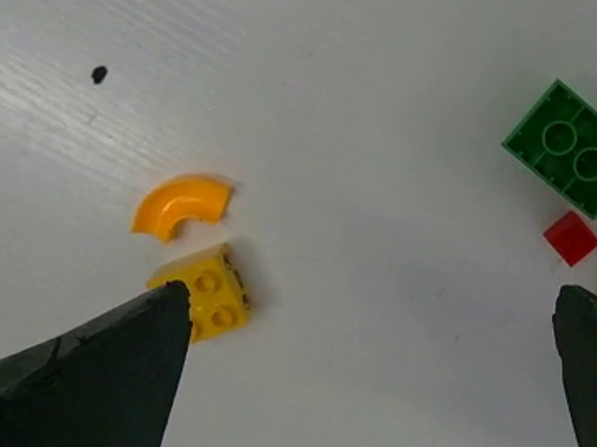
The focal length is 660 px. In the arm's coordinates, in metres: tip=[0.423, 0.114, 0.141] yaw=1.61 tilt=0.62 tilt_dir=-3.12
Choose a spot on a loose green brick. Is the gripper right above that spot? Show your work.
Loose green brick: pixel (574, 148)
Going straight down, the gripper lands at: (378, 185)
Gap right in the image ≈ 0.075 m
Gap up in the image ≈ 0.019 m
Image right, in the arm's axes = (cos(yaw), sin(yaw)) = (cos(1.61), sin(1.61)) = (-0.039, 0.999)
Image up, in the arm's axes = (-sin(yaw), cos(yaw)) = (-0.999, -0.039)
Move = gap right × image right + gap up × image up = 0.075 × (-0.039, 0.999) + 0.019 × (-0.999, -0.039) = (-0.022, 0.074) m
Target = tip + move = (0.423, 0.114) + (-0.022, 0.074) = (0.401, 0.188) m
Distance to move = √((-0.022)² + 0.074²) = 0.077 m
Lined up (within 0.02 m)? 0.077 ≥ 0.02, so no
